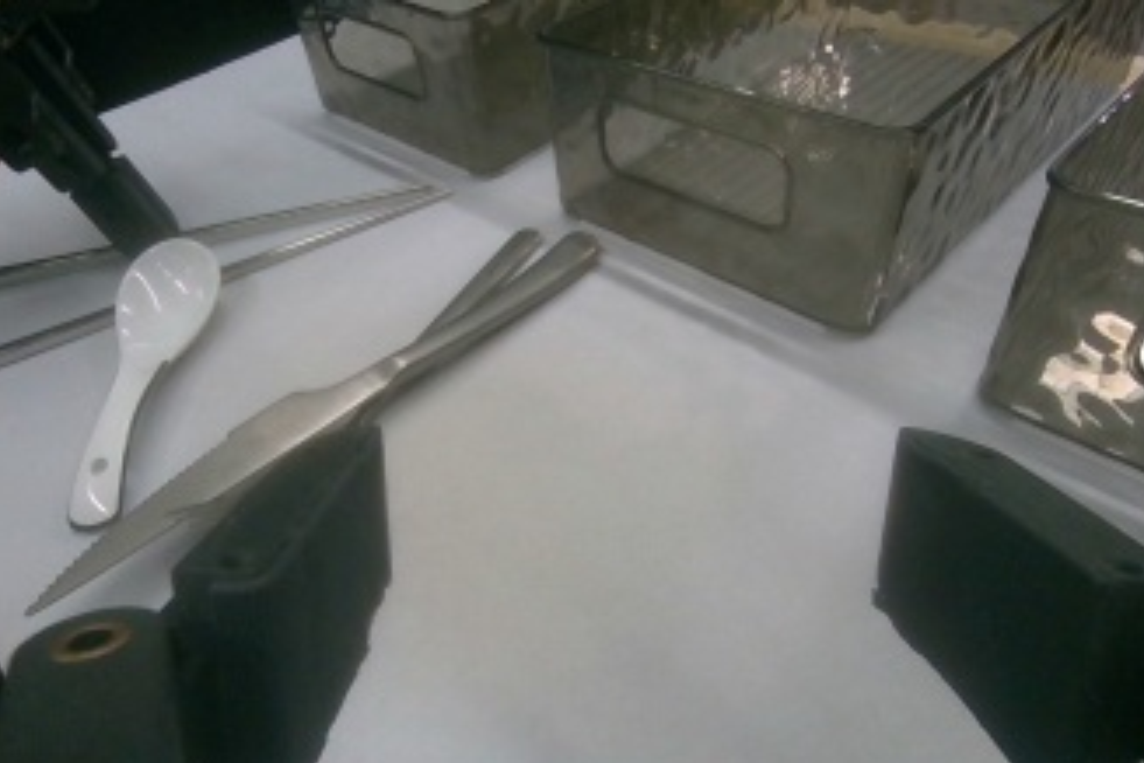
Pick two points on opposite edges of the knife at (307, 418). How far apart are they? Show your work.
True size ≈ 22.2 cm
Endpoints: (44, 591), (585, 236)
Apparent size = √((585 - 44)² + (591 - 236)²) = 647 px
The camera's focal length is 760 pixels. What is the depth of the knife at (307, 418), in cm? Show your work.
Distance = focal length × true size / apparent size = 760 × 22.2 / 647 = 26.1 cm
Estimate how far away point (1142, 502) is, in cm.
21.1
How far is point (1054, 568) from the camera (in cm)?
7.3
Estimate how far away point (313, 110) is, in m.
0.447
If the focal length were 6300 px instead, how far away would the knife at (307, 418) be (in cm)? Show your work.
Distance = focal length × true size / apparent size = 6300 × 22.2 / 647 = 216.2 cm
